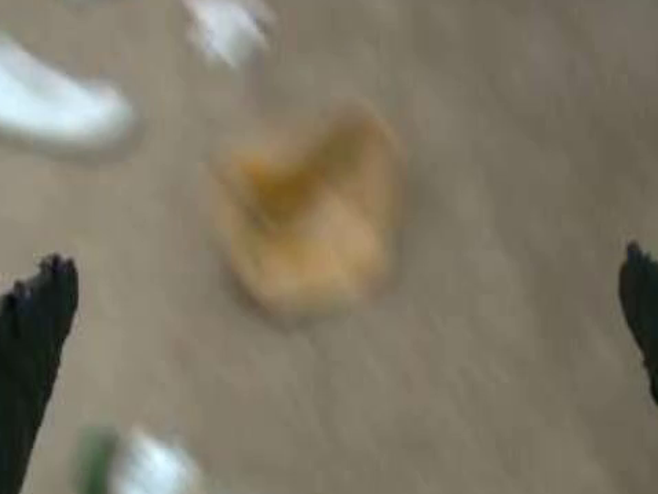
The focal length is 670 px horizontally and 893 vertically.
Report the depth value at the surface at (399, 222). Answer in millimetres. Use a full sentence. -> Looking through the camera, the surface at (399, 222) is about 649 millimetres away.
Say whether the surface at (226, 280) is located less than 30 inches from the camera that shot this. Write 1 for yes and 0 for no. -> 1
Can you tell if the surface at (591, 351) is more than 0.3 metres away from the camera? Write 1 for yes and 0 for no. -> 1
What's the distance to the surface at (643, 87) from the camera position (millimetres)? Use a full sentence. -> In this image, the depth of the surface at (643, 87) is roughly 747 millimetres.
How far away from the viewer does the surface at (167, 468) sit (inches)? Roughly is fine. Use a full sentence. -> The camera is separated from the surface at (167, 468) by 17 inches.
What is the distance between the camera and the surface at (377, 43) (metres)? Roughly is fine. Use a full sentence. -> From where the picture was taken, the surface at (377, 43) is about 0.84 metres away.
